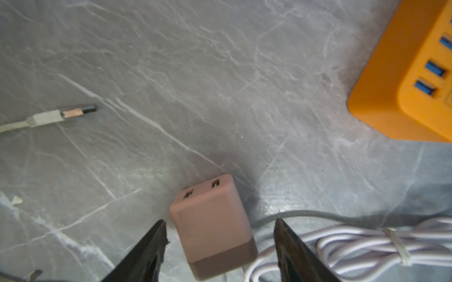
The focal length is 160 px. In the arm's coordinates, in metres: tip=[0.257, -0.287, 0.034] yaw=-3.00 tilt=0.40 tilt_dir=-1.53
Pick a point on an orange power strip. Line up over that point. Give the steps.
Orange power strip: pixel (401, 96)
Spot straight below the gripper: (221, 227)
Error right in the image: about 0.090 m
Error up in the image: about 0.071 m
Image right, in the arm's axes = (cos(yaw), sin(yaw)) = (cos(-3.00), sin(-3.00)) = (-0.990, -0.141)
Image up, in the arm's axes = (-sin(yaw), cos(yaw)) = (0.141, -0.990)
Move = error right * image right + error up * image up = 0.090 * (-0.990, -0.141) + 0.071 * (0.141, -0.990) = (-0.079, -0.083) m
Target = tip + move = (0.257, -0.287) + (-0.079, -0.083) = (0.178, -0.370) m
Length of the move = sqrt((-0.079)^2 + (-0.083)^2) = 0.115 m
Already lined up (within 0.02 m)? 0.115 >= 0.02, so no
